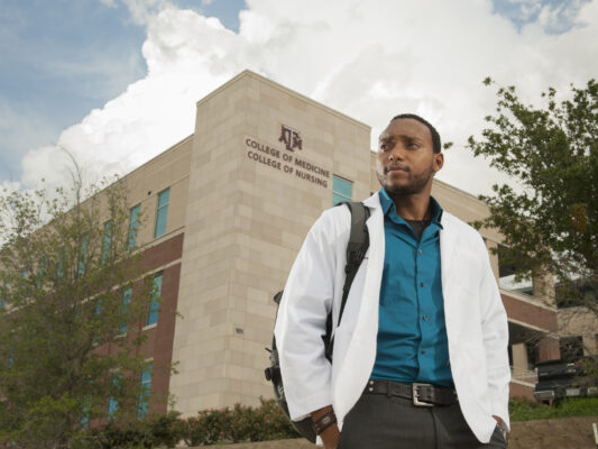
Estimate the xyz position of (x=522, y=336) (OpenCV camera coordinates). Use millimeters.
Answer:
(11773, 5887, 37295)

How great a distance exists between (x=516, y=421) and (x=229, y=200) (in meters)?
13.5

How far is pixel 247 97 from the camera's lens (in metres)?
26.1

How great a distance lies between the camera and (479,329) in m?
3.35

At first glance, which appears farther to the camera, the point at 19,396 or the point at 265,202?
the point at 265,202

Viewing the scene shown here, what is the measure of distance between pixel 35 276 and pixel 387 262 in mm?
15437

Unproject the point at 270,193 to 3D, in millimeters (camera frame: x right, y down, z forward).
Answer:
(-1011, -1113, 25281)

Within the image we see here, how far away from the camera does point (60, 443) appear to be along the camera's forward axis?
16.3 m

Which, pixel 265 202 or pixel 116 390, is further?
pixel 265 202

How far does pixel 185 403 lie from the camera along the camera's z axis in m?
23.2

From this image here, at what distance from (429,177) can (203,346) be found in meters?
20.6

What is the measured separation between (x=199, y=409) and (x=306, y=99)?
12.5m

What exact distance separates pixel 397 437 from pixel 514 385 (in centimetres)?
3495

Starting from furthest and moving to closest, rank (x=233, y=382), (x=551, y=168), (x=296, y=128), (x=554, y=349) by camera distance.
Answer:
1. (x=554, y=349)
2. (x=296, y=128)
3. (x=233, y=382)
4. (x=551, y=168)

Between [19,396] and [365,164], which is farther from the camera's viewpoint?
[365,164]

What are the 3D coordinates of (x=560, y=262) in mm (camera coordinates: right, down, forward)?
(5720, 822, 15494)

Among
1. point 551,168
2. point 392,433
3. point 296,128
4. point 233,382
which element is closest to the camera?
point 392,433

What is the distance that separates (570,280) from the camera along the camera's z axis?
50.6 ft

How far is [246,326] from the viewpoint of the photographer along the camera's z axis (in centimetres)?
2308

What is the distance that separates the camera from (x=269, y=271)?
2427cm

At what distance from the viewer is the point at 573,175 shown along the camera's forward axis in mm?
14492

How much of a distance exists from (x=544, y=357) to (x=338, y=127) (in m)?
18.5

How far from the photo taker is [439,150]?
3742 mm
